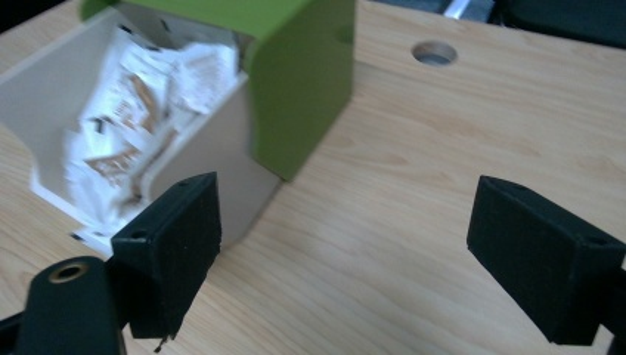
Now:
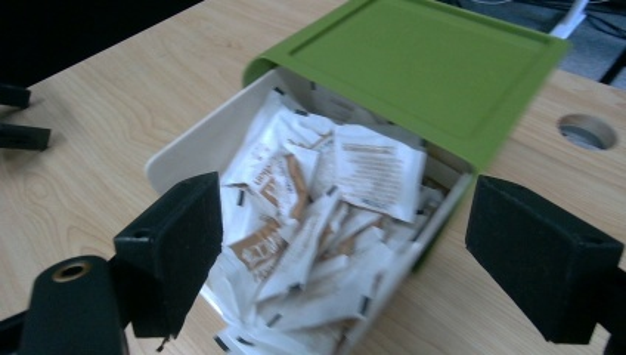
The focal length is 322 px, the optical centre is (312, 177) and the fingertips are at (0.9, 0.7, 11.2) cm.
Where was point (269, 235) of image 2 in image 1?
[132, 156]
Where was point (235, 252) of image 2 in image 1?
[89, 164]
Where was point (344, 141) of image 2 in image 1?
[186, 60]
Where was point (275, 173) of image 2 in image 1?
[127, 98]
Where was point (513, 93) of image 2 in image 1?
out of view
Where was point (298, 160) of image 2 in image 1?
[147, 83]
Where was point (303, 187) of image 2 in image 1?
[153, 104]
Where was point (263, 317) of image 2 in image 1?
[125, 218]
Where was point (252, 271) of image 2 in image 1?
[106, 177]
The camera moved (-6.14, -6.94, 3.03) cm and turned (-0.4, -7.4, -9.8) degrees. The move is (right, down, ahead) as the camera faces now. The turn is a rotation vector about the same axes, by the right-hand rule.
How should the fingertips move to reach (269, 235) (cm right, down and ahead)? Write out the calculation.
In image 1: (132, 156)
Lens distortion: small
Corrected for the turn = (132, 156) rotated by (0.4, 7.4, 9.8) degrees = (189, 130)
Disparity in y = 130 - 235 = -105 px
Pixels from centre = 130 - 177 = -47 px
Depth = (focal length × move down - pixels from centre × move ahead) / disparity = (322 × (-6.94) - (-47) × 3.03) / (-105) = (-2234.68 - (-142.41)) / (-105) = -2092.27 / (-105) = 19.9 cm
Right of the camera = (x - centre x) × depth / focal length = (269 - 312) × 19.9 / 322 = -2.7 cm
Down from the camera = (y - centre y) × depth / focal length = (235 - 177) × 19.9 / 322 = 3.6 cm
From the fingertips = (right, down, depth) - fingertips = (-2.7, 3.6, 19.9) - (0.9, 0.7, 11.2) = (-3.6, 2.9, 8.7) cm
Between the fingers? no
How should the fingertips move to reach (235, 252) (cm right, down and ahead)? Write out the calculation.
In image 1: (89, 164)
Lens distortion: small
Corrected for the turn = (89, 164) rotated by (0.4, 7.4, 9.8) degrees = (151, 131)
Disparity in y = 131 - 252 = -121 px
Pixels from centre = 131 - 177 = -46 px
Depth = (focal length × move down - pixels from centre × move ahead) / disparity = (322 × (-6.94) - (-46) × 3.03) / (-121) = (-2234.68 - (-139.38)) / (-121) = -2095.3 / (-121) = 17.3 cm
Right of the camera = (x - centre x) × depth / focal length = (235 - 312) × 17.3 / 322 = -4.1 cm
Down from the camera = (y - centre y) × depth / focal length = (252 - 177) × 17.3 / 322 = 4.0 cm
From the fingertips = (right, down, depth) - fingertips = (-4.1, 4.0, 17.3) - (0.9, 0.7, 11.2) = (-5.0, 3.3, 6.1) cm
Between the fingers? no
